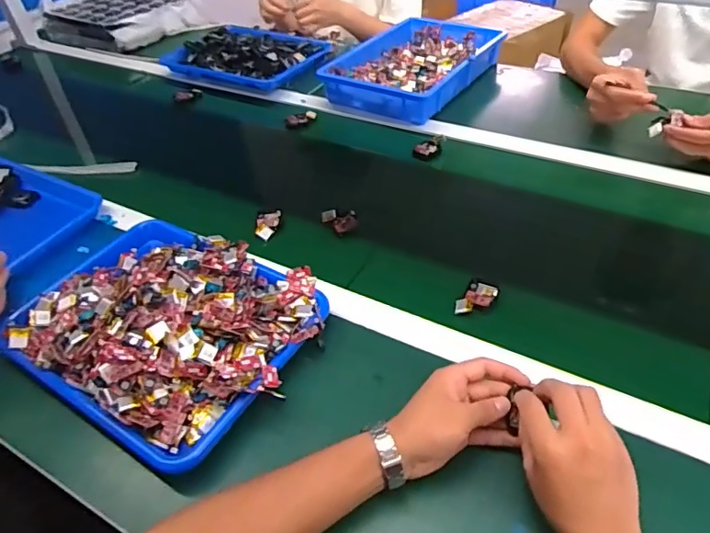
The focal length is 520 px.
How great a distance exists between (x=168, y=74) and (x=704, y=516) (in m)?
1.162

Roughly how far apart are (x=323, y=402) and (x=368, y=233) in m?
0.712

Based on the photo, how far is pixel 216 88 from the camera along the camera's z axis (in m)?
1.077

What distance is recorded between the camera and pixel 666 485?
0.451 metres

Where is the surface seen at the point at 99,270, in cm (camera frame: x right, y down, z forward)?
(-31.1, 0.5, 64.0)

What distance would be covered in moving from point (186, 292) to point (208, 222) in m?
0.445

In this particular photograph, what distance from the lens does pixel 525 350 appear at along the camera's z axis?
1.989 feet

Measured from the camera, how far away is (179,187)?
92.1 centimetres

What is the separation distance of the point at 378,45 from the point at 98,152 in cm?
106.9

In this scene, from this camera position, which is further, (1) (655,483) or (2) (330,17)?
(2) (330,17)

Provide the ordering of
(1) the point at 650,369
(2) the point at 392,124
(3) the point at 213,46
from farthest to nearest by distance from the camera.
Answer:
(3) the point at 213,46, (2) the point at 392,124, (1) the point at 650,369

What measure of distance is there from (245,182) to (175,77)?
0.953ft

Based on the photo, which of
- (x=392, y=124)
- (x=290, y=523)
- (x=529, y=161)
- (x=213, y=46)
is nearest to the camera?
(x=290, y=523)

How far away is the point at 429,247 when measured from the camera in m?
0.888

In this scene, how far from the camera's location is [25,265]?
2.328 ft

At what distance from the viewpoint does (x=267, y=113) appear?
1.056 m

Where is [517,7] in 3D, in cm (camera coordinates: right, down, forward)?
(76.5, -121.5, 241.2)

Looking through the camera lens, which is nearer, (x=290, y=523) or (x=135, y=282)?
(x=290, y=523)

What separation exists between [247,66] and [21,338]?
2.345 ft

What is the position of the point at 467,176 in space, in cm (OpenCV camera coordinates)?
(18.4, -14.6, 84.2)

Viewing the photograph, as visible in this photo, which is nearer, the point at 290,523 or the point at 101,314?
the point at 290,523

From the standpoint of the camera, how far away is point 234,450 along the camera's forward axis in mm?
511

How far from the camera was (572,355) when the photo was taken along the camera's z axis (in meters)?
0.593
